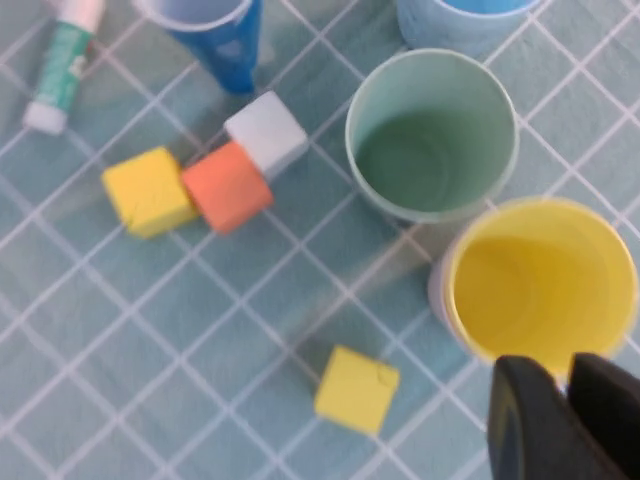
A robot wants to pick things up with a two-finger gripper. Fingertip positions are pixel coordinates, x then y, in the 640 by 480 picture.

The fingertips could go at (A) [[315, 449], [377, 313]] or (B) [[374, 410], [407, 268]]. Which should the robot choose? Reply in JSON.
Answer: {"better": "A", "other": "finger_hits_object"}

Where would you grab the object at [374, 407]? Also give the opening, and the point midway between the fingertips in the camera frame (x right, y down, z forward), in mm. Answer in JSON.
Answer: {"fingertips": [[304, 362], [401, 403]], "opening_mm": 58, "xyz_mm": [17, 76, 335]}

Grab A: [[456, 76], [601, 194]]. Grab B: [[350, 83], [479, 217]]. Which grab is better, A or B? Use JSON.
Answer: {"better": "B", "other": "finger_hits_object"}

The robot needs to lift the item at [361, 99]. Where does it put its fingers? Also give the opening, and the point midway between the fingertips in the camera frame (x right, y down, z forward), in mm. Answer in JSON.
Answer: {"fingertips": [[347, 89], [497, 198]], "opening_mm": 90, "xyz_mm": [49, -50, 295]}

